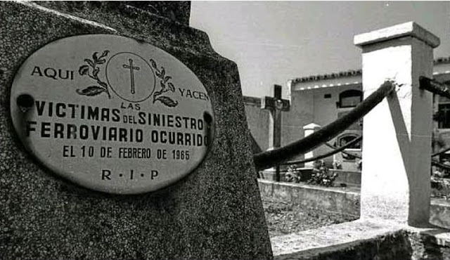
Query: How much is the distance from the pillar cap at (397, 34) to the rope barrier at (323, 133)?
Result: I get 72 centimeters.
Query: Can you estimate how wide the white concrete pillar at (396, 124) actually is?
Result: Around 33 centimeters, I'd say.
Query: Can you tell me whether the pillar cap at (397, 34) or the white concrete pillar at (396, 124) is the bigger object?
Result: The white concrete pillar, in real size.
